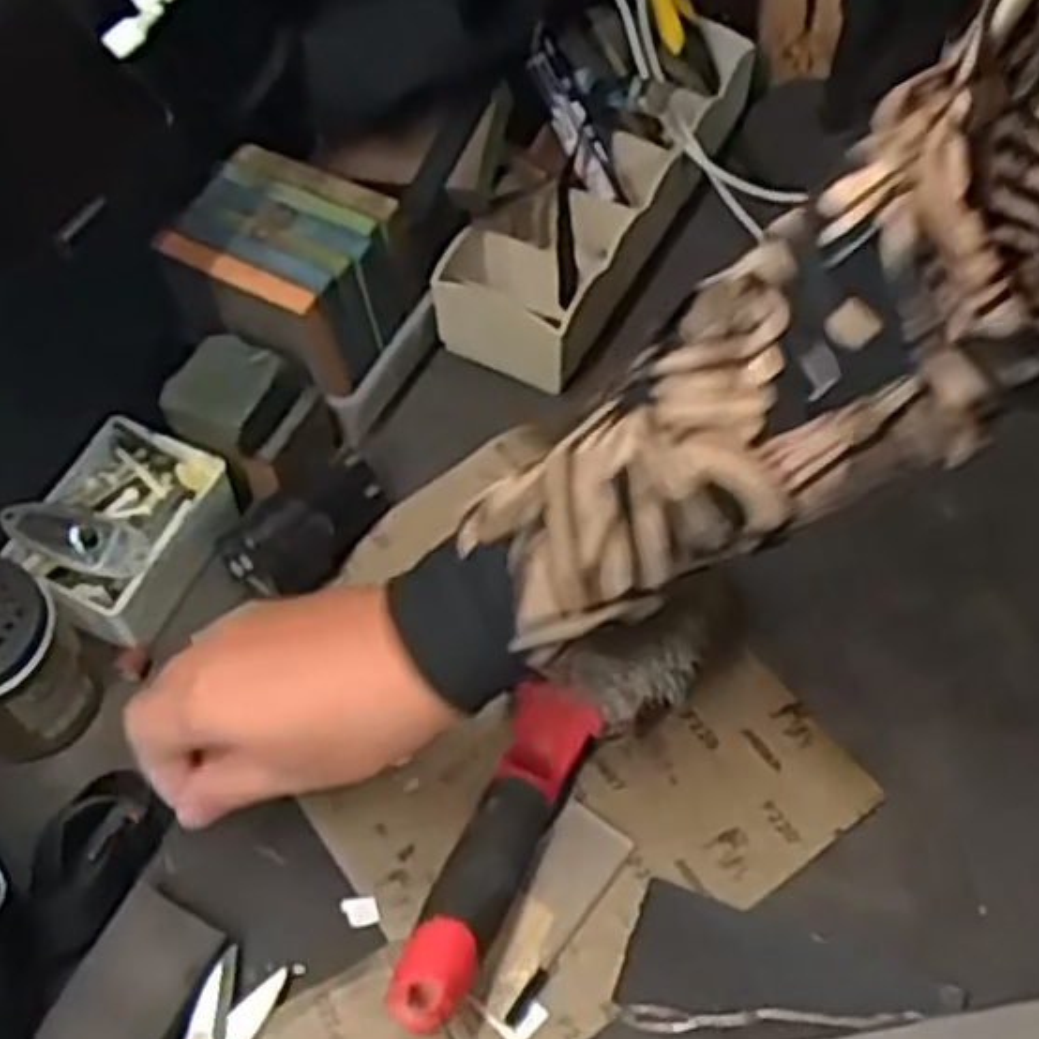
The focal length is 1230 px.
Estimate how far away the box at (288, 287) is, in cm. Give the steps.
Endpoints: (181, 212), (402, 325)
True size ~ 13.4 cm
Size in pixels = sqrt((402 - 181)**2 + (325 - 212)**2) = 248 px
Distance = focal length * true size / size in pixels = 1230 * 13.4 / 248 = 66.5 cm
